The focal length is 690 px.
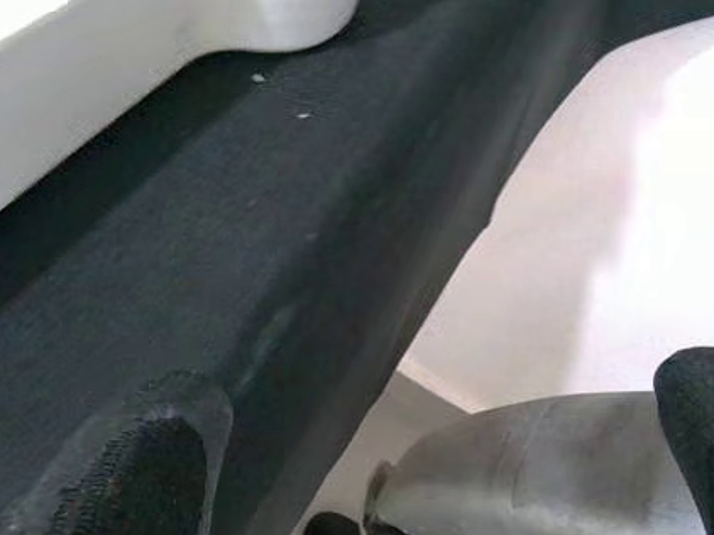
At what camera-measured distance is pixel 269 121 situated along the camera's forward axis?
17.3 cm

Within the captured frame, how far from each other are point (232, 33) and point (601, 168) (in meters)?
0.398

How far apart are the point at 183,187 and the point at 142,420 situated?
0.283 feet

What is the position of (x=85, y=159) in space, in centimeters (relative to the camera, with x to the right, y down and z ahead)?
(-6.1, -2.4, 16.1)

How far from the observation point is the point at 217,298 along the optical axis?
0.145 meters

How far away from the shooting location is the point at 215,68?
0.615 ft

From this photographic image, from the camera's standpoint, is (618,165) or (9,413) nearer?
(9,413)

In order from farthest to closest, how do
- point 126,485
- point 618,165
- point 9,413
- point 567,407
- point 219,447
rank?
point 618,165 > point 567,407 > point 9,413 > point 219,447 > point 126,485

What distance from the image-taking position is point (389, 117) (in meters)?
0.180

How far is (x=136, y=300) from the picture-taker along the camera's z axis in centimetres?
14.3

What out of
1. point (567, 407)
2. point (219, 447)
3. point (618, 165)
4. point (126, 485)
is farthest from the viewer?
point (618, 165)

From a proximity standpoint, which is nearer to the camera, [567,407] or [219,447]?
[219,447]

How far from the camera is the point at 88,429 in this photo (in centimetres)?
8.2

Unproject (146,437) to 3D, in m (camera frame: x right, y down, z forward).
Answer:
(-0.024, 0.020, 0.080)

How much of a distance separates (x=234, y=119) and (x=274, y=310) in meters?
0.054

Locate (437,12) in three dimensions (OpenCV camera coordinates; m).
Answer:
(0.024, -0.075, 0.207)

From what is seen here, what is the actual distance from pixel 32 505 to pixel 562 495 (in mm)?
338

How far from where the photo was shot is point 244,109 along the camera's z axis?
0.577 feet

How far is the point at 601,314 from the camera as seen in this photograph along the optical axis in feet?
2.090

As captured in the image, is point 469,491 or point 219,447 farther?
point 469,491

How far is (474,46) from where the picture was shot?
209 millimetres

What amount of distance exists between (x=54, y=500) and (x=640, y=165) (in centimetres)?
50.4

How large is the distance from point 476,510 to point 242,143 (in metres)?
0.322
